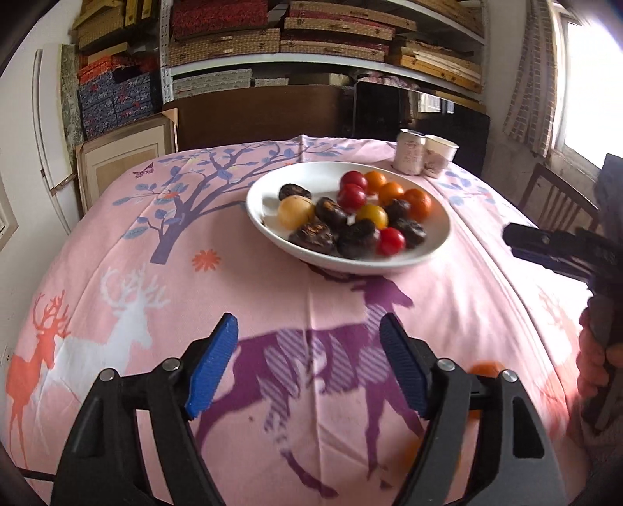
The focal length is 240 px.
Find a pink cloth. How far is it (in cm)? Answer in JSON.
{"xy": [308, 420], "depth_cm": 13.1}
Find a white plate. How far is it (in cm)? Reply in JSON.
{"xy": [321, 178], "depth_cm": 36.7}
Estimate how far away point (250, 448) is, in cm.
11.3
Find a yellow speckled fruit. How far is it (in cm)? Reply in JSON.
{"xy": [295, 211], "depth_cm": 25.3}
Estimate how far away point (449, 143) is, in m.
0.420
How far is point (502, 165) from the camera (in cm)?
108.9
